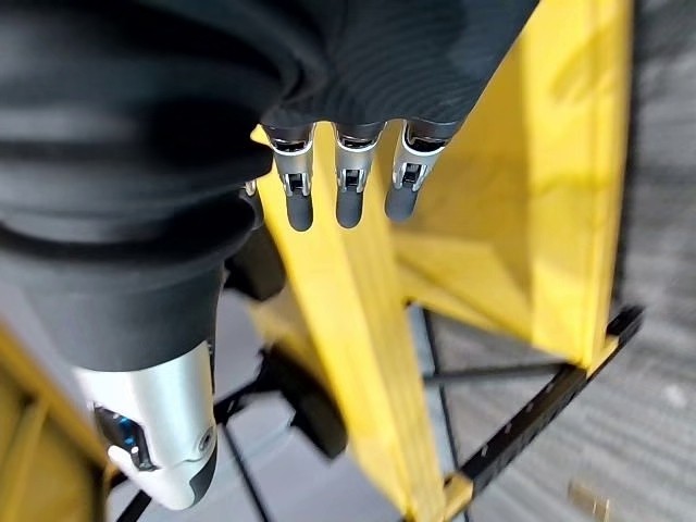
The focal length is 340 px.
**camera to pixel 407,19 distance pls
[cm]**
6.3

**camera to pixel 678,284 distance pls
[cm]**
54.7

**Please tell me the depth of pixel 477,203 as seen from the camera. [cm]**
56.4

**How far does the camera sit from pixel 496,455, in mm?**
467

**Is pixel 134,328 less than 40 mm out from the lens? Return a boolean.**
False

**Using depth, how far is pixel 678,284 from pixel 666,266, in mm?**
33

